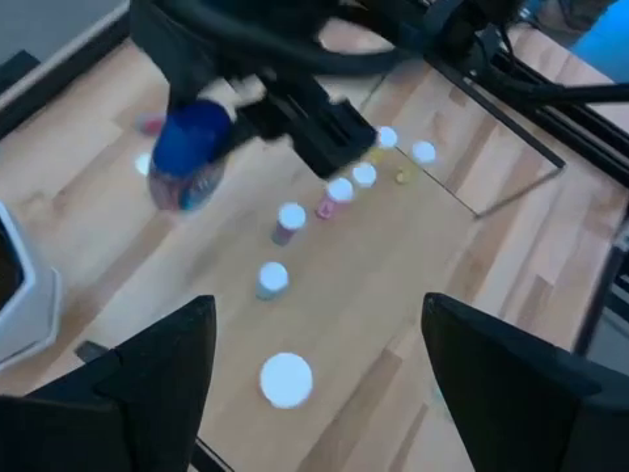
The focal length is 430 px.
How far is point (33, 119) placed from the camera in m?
0.487

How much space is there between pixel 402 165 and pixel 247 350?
0.298 meters

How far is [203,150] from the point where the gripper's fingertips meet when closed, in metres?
0.201

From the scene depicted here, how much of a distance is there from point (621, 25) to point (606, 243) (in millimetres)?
1980

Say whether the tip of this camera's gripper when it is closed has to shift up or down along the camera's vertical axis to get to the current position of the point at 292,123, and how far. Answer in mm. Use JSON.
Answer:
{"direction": "up", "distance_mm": 81}

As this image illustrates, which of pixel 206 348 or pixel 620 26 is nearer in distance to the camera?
pixel 206 348

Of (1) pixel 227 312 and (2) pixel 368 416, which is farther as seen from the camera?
(2) pixel 368 416

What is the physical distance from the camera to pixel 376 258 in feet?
1.629

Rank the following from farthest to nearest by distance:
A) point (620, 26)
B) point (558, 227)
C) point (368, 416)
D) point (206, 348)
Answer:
1. point (620, 26)
2. point (558, 227)
3. point (368, 416)
4. point (206, 348)

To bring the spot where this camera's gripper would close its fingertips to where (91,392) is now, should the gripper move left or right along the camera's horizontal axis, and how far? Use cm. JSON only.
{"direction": "left", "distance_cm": 3.3}

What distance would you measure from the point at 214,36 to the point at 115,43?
47.6 cm

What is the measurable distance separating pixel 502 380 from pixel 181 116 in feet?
0.846

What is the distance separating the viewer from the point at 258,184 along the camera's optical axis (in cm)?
53.8

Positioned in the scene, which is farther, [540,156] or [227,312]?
[540,156]

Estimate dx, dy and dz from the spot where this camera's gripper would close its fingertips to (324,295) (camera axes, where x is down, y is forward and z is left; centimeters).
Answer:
(4.5, 35.5, -0.8)

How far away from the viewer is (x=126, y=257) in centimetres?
46.5

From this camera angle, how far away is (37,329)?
0.371 m

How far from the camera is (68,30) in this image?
1.407 metres

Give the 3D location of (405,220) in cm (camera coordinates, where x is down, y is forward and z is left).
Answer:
(-1.8, 52.4, -10.8)

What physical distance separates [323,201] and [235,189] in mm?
123

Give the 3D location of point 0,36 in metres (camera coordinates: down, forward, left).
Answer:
(-0.702, 1.396, 1.100)

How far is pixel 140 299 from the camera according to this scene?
0.454m

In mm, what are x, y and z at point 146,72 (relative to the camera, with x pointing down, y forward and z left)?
(-218, 549, 225)

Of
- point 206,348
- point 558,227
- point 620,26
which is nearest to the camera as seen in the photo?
point 206,348

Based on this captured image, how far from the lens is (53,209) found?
46.0 centimetres

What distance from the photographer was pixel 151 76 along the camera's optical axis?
1.801ft

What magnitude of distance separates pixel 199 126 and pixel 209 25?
4.45 inches
